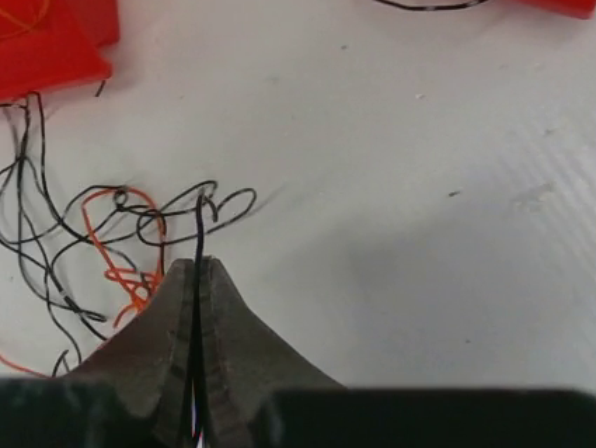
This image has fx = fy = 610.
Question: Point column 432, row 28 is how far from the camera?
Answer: 233 mm

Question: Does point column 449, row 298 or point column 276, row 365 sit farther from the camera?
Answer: Point column 449, row 298

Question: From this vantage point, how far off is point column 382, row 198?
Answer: 238 mm

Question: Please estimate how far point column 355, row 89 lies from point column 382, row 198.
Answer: 44 mm

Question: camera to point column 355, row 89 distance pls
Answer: 242 mm

